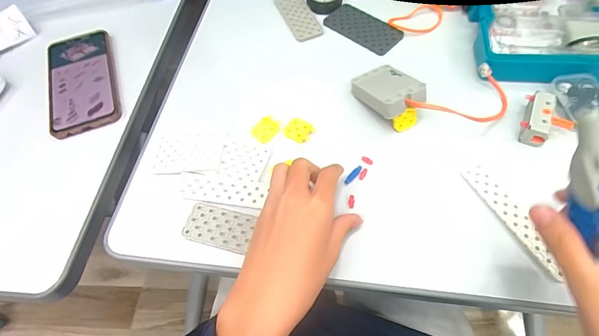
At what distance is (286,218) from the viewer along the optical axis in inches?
10.62

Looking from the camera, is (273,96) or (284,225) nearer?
(284,225)

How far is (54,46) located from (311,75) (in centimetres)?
33.1

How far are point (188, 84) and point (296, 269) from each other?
0.291 m

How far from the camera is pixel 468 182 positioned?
0.346 m

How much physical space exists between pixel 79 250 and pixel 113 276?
725mm

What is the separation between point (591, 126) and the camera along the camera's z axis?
19.6cm

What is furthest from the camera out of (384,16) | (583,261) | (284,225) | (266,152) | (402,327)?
(384,16)

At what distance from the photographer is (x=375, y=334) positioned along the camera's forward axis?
1.356 feet

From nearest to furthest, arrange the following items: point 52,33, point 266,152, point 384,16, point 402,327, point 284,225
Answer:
point 284,225 → point 266,152 → point 402,327 → point 384,16 → point 52,33

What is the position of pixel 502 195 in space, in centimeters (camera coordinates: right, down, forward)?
(18.9, 2.5, 33.3)

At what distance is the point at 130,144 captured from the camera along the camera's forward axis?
41.9cm

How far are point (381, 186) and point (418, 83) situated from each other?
111 mm

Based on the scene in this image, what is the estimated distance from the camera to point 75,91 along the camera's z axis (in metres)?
0.438

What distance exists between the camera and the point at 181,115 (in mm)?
416

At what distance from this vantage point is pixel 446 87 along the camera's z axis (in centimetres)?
41.8

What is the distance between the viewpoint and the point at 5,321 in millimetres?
945

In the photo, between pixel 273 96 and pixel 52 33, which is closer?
pixel 273 96

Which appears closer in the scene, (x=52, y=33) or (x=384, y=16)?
(x=384, y=16)

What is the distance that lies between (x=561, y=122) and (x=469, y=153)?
0.331 ft

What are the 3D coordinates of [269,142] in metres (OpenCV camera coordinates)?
(-0.031, -0.027, 0.389)

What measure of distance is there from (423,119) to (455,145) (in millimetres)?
45

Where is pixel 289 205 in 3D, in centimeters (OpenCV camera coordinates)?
(-0.7, 2.8, 27.4)
